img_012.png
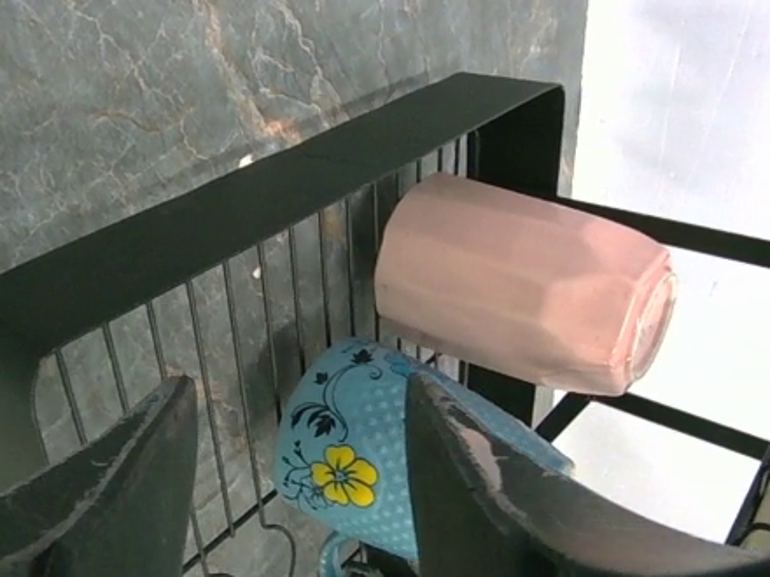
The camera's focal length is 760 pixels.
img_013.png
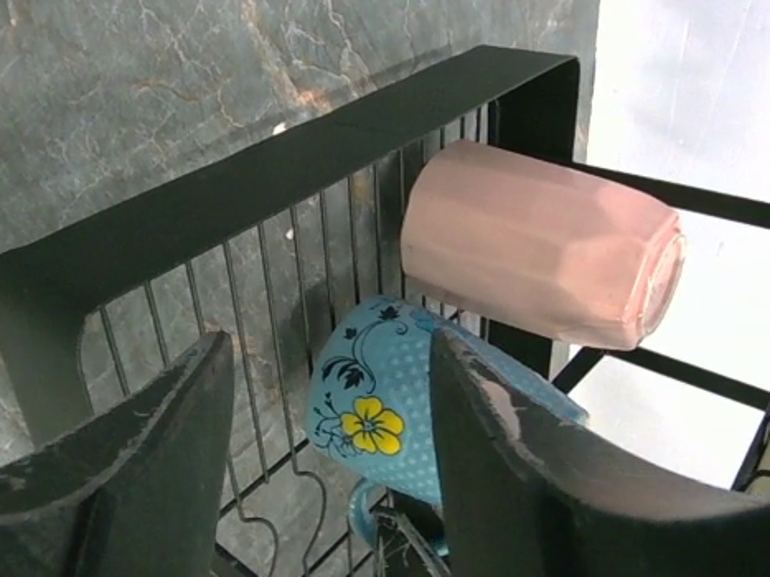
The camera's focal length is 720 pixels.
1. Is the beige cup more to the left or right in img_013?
right
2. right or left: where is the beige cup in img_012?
right
